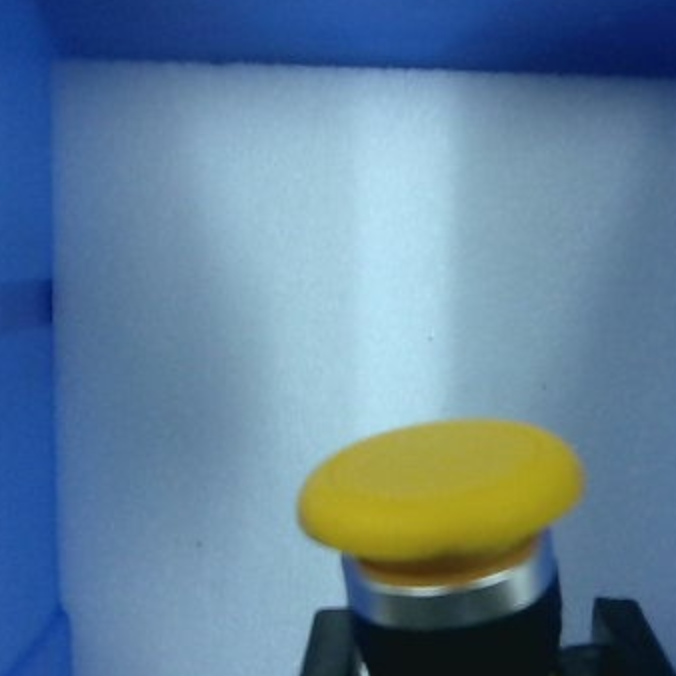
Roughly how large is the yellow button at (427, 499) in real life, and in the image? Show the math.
Actual size ≈ 4.3 cm
Edges: (300, 518), (583, 477)
Apparent size = sqrt((583 - 300)^2 + (518 - 477)^2) = 286 px
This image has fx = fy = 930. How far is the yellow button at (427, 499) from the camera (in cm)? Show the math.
Depth = focal length * actual size / apparent size = 930 * 4.3 / 286 = 14.0 cm
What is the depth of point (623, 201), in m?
0.232
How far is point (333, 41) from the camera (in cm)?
21.9
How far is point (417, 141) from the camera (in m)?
0.229
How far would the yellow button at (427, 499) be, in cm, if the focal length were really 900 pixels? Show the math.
Depth = focal length * actual size / apparent size = 900 * 4.3 / 286 = 13.5 cm
